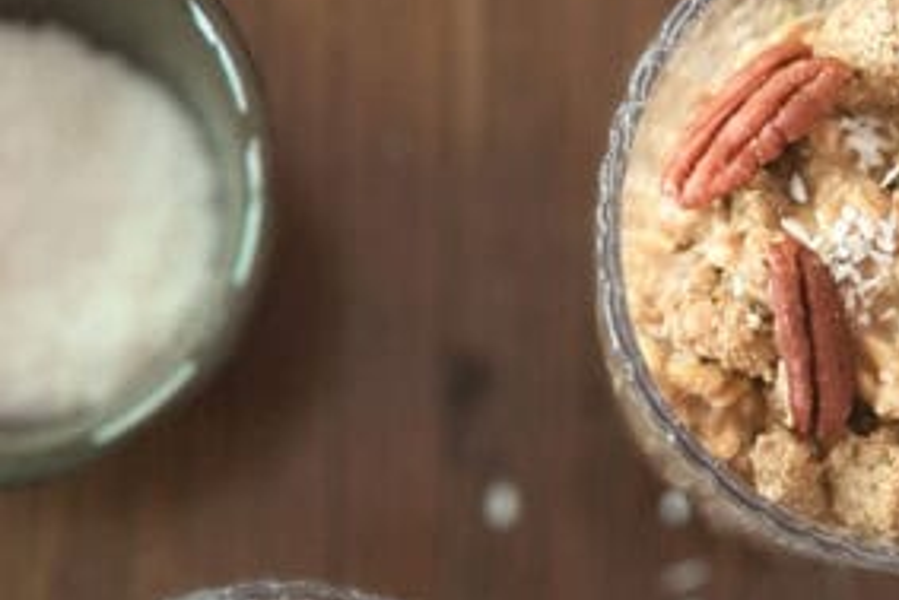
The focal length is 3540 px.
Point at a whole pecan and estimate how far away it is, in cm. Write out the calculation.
Position in the image: (811, 341)
Opposite edges: (789, 236), (830, 442)
Size in pixels = √((830 − 789)² + (442 − 236)²) = 210 px
Real size ≈ 2.9 cm
Depth = focal length × real size / size in pixels = 3540 × 2.9 / 210 = 48.9 cm
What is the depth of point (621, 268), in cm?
50.2
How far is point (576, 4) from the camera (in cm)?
55.2
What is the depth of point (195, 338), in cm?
52.6
